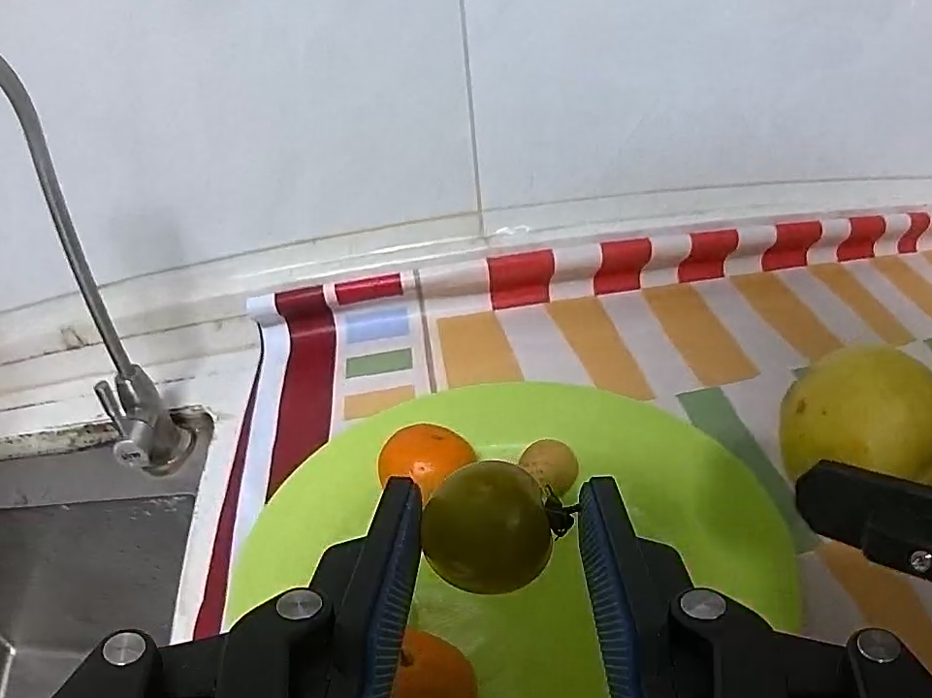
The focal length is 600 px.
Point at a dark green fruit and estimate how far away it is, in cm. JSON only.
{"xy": [487, 538], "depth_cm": 11.1}
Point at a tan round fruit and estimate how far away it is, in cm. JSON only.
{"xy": [870, 407], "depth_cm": 11.8}
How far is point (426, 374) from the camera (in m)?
0.347
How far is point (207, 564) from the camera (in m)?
0.241
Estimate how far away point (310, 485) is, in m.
0.253
